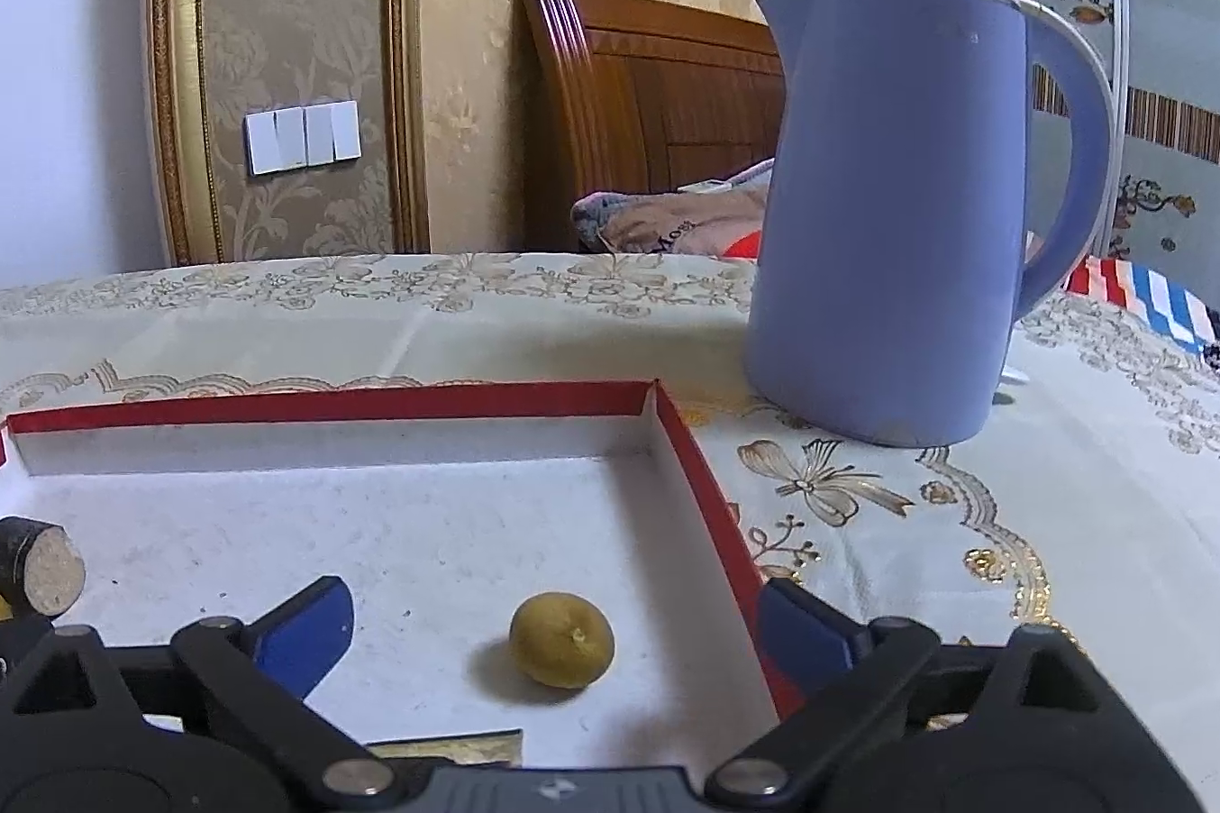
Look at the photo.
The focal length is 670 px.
If the tall lavender plastic kettle were nudged away from the picture's centre line, which way would it travel, right or left? Return JSON.
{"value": "right"}
In the camera image, is it false that the small round yellow-brown fruit seen at <561, 640> isn't on the tall lavender plastic kettle's right? Return JSON.
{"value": "no"}
